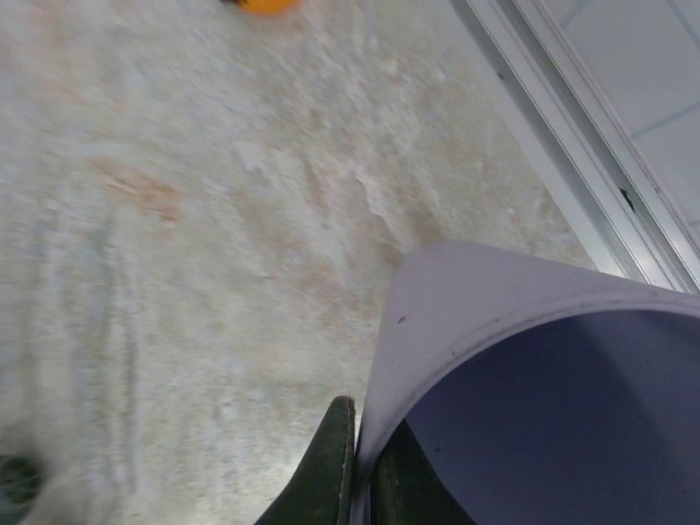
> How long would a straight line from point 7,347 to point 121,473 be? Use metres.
Somewhere around 0.092 metres.
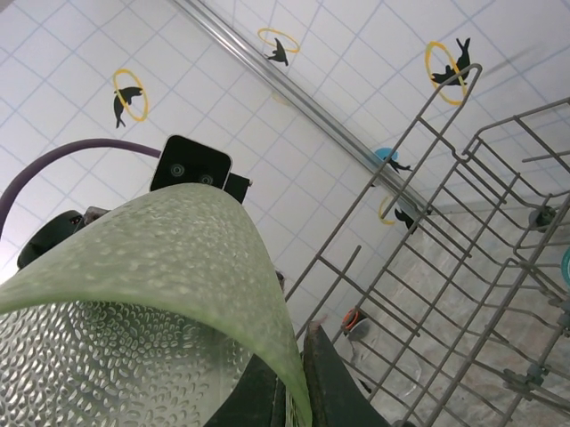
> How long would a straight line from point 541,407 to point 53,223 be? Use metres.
Somewhere around 0.455 metres.
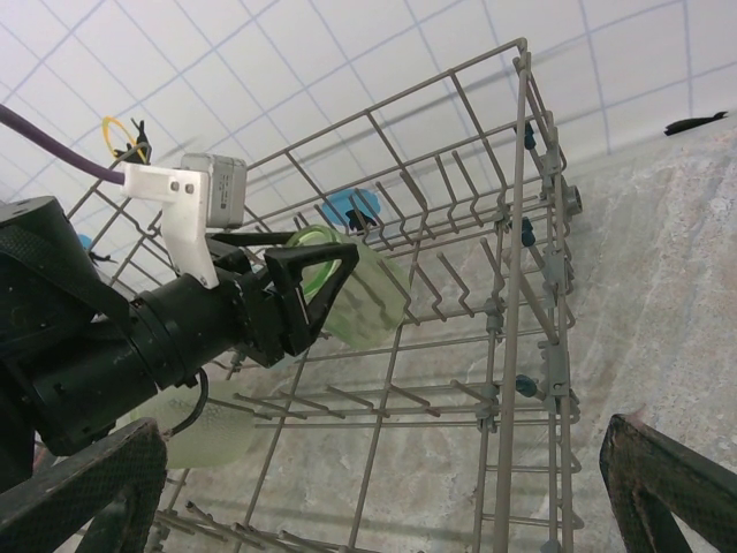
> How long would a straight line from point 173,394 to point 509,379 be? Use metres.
Somewhere around 0.309 metres.
